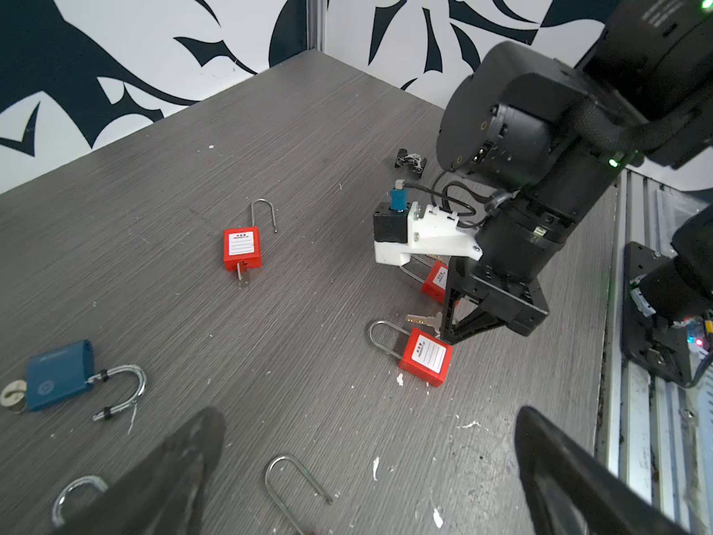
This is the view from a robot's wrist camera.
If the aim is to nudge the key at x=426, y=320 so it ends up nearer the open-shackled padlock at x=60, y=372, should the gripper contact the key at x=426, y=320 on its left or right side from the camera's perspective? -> right
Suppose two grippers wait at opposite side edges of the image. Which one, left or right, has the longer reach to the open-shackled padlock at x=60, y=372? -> right
